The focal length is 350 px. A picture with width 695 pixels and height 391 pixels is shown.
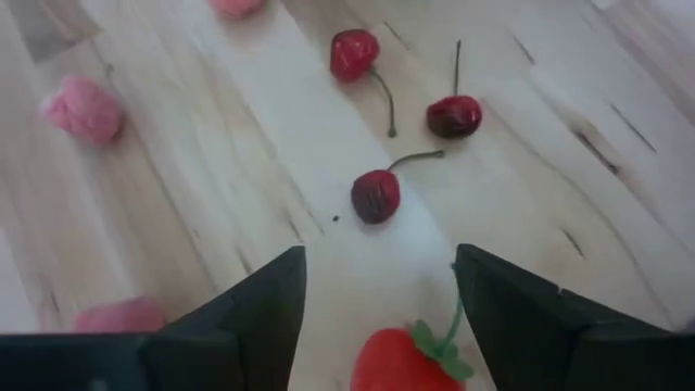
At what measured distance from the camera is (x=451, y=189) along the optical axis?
161mm

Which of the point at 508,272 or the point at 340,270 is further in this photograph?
the point at 340,270

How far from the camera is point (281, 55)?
0.182 meters

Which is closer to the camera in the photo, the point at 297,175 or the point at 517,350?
the point at 517,350

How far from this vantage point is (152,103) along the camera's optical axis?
18.0cm

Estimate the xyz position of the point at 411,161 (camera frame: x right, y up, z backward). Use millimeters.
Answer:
(29, 17, -165)

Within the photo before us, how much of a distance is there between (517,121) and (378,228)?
0.084 metres

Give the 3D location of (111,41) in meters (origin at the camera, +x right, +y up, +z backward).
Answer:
(-0.130, 0.086, -0.190)

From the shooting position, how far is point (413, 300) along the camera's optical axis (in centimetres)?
15.1

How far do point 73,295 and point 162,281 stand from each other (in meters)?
0.042

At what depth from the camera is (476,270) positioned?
91 mm

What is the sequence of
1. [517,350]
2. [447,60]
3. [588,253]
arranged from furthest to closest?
1. [447,60]
2. [588,253]
3. [517,350]

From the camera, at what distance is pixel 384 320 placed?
14.9cm

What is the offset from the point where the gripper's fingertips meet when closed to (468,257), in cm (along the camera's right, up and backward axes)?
(2.2, 0.2, 1.3)

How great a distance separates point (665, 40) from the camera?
171 millimetres

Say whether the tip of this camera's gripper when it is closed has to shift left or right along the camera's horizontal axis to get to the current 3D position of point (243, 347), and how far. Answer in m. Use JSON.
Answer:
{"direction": "left", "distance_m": 0.028}

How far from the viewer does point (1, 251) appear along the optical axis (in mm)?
166

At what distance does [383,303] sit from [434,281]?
24 mm

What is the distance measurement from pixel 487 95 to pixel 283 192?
10.9 centimetres

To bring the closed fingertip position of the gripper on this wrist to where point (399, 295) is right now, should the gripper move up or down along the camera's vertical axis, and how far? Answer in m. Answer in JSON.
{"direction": "down", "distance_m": 0.024}

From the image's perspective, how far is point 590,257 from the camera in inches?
5.92

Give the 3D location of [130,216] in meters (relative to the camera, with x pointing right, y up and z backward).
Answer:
(-0.104, -0.009, -0.166)

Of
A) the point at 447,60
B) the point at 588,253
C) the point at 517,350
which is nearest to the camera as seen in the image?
the point at 517,350

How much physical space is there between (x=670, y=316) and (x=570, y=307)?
123 mm

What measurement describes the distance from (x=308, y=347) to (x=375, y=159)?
8.8 cm

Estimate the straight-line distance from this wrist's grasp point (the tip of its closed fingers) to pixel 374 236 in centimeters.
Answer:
4.9

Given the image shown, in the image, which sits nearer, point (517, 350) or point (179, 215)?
point (517, 350)
